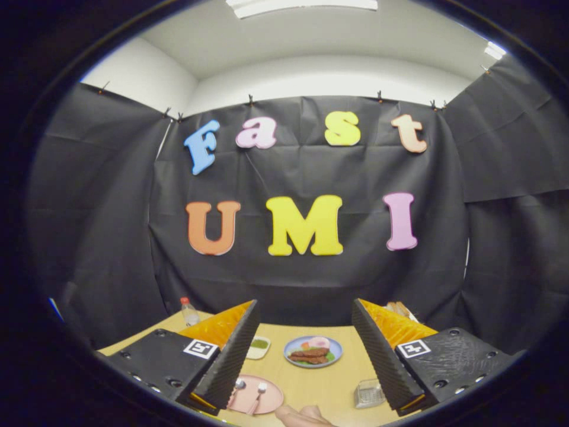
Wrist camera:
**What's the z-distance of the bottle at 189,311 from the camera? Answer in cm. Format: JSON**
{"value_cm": 52.8}

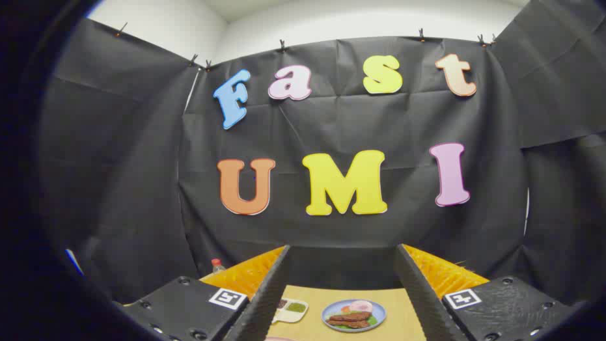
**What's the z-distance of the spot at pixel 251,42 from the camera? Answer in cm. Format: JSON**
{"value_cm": 176.9}

